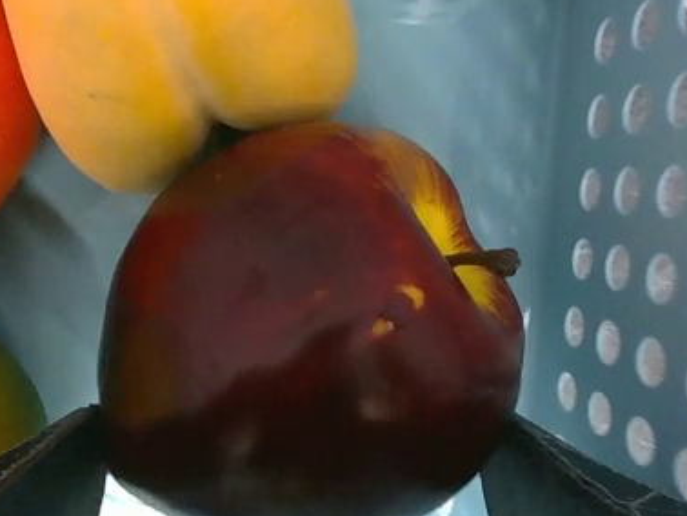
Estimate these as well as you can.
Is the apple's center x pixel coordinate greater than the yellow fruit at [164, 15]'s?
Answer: yes
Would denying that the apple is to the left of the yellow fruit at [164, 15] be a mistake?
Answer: no
